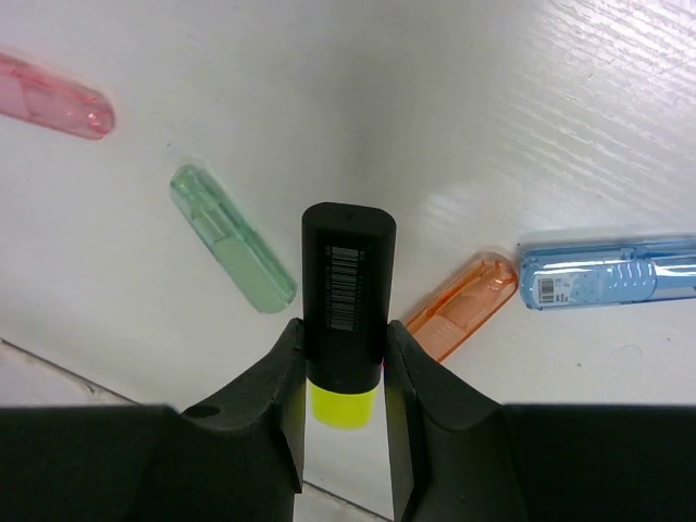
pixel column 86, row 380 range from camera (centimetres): 36.1
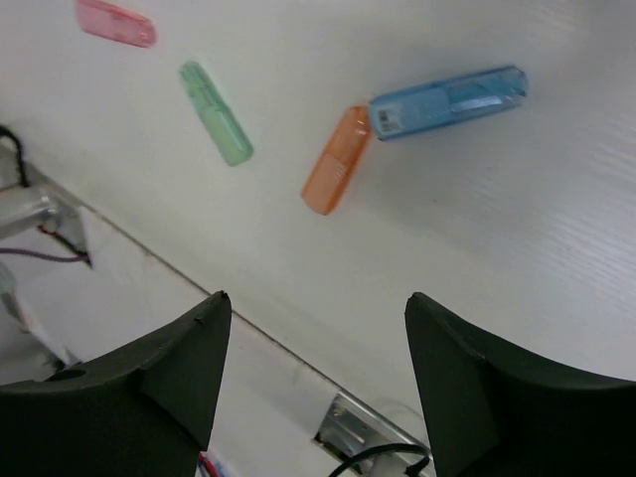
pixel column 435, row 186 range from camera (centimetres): 24.5
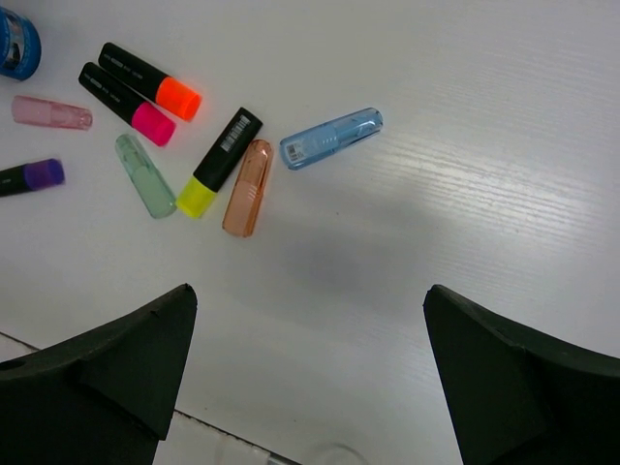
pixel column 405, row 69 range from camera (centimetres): 29.2
